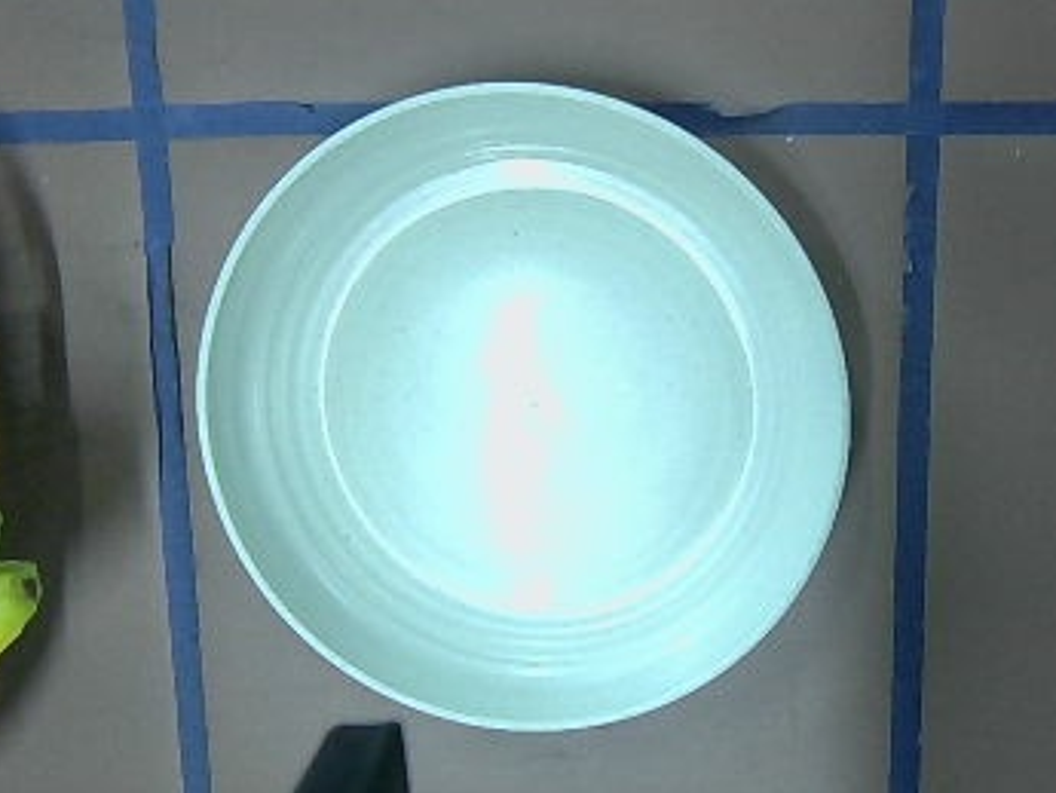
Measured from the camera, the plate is 44.2 cm away.
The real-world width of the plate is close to 19.5 cm.
